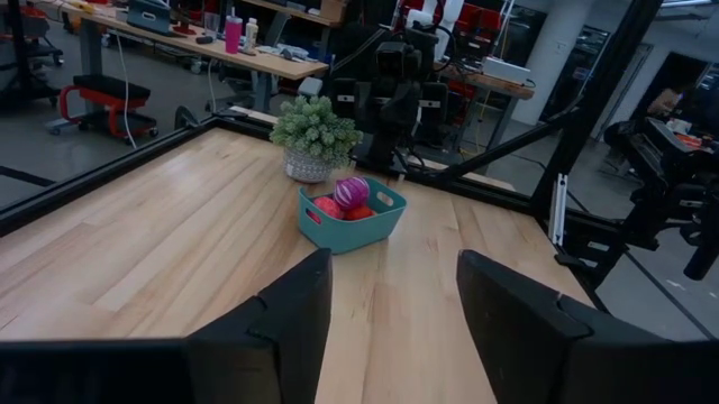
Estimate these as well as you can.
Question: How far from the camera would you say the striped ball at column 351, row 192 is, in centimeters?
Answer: About 51.8 centimeters

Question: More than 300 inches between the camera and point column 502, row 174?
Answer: No

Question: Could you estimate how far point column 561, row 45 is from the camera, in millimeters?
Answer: About 4531 millimeters

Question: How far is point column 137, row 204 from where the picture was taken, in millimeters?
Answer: About 470 millimeters

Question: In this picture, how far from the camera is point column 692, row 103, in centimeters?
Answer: About 438.6 centimeters

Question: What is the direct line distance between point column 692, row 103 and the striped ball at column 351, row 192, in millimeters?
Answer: About 5727 millimeters

